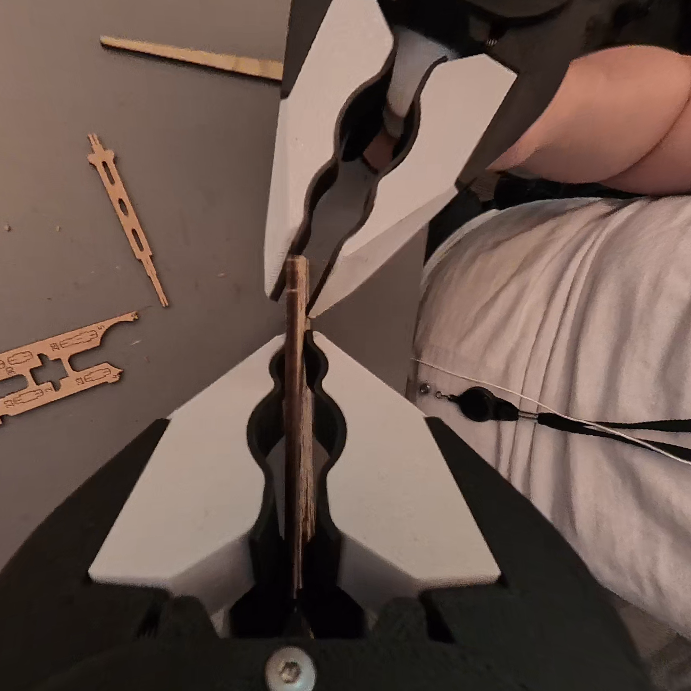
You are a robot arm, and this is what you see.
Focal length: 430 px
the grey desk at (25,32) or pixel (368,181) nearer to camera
grey desk at (25,32)
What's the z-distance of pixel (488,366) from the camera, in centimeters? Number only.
38.9
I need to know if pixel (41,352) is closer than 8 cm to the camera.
no
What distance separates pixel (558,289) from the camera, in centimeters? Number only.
37.8
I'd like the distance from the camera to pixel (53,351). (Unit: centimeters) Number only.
19.0
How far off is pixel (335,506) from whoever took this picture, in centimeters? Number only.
7.3
